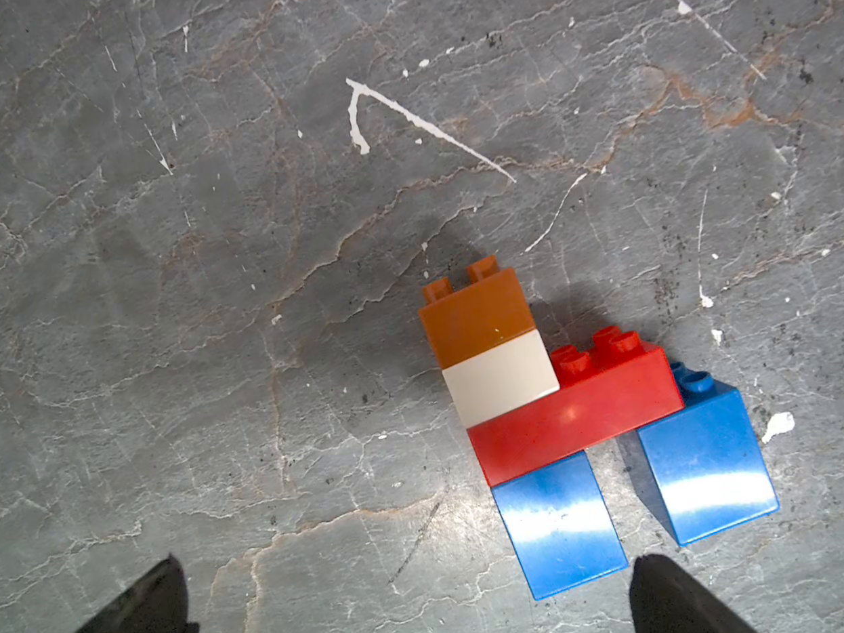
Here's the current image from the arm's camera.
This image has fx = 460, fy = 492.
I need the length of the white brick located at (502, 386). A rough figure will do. 3 cm
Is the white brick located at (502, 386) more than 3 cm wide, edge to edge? no
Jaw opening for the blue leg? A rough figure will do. 3 cm
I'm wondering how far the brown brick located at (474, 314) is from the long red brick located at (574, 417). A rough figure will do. 4 cm
